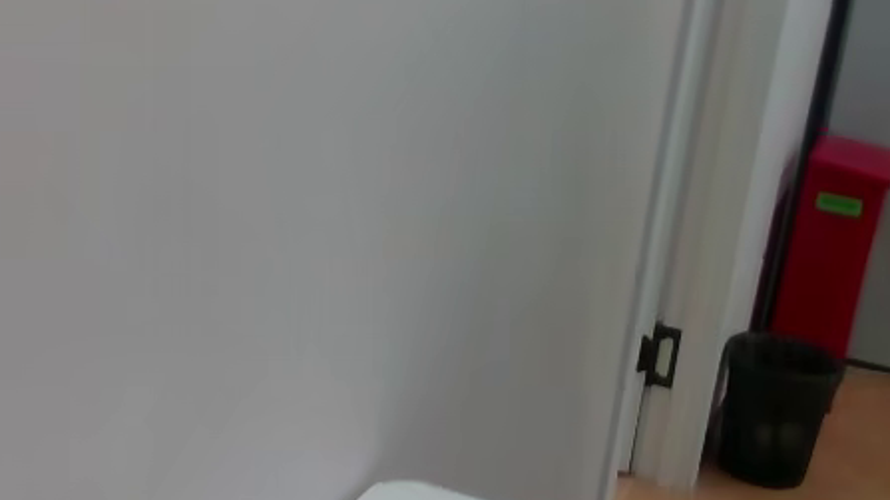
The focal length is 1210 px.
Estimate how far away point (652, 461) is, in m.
2.260
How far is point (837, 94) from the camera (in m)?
2.773
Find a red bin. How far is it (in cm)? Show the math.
Location: (833, 248)
Endpoints: (790, 231), (871, 254)
Size in the image = √((871 - 790)² + (254 - 231)²) = 84 px
Actual size ≈ 18.0 cm
Distance = focal length · actual size / size in the image = 1210 · 18.0 / 84 = 259.3 cm
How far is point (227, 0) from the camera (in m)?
0.487
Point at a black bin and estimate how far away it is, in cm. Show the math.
Location: (781, 407)
Endpoints: (740, 480), (793, 336)
Size in the image = √((793 - 740)² + (480 - 336)²) = 153 px
Actual size ≈ 30.4 cm
Distance = focal length · actual size / size in the image = 1210 · 30.4 / 153 = 240.4 cm
